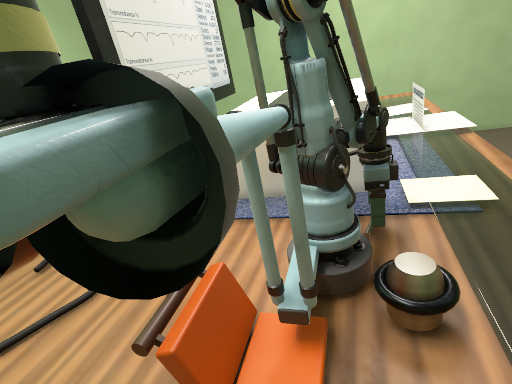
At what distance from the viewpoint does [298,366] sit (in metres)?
0.388

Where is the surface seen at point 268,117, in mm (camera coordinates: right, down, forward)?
(7, -40, 157)

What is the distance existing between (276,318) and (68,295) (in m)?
0.502

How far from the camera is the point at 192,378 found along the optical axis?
1.099 ft

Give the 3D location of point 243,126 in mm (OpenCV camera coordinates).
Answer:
(-4, -22, 101)

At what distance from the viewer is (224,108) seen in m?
3.937

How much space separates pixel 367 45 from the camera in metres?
3.195

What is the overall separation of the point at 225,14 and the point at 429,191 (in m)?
3.485

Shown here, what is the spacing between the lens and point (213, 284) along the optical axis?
41.9 centimetres

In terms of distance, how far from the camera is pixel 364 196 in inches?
31.99

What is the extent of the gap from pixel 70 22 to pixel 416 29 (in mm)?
3306

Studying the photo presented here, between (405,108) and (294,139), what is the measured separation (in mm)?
1539

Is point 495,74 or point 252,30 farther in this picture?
point 495,74

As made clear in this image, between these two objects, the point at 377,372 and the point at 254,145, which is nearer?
the point at 254,145

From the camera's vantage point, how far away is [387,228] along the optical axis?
672mm

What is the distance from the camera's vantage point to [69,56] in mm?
2588

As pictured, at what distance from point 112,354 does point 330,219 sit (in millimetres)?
428

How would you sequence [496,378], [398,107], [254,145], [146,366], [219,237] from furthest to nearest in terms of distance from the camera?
[398,107], [146,366], [496,378], [254,145], [219,237]

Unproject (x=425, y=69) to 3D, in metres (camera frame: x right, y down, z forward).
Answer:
(1.803, -1.303, 3.148)

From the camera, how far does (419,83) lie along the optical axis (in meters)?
3.218

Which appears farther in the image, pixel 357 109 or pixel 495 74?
pixel 495 74

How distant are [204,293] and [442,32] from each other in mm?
3666

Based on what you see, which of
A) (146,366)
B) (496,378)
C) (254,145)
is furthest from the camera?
(146,366)
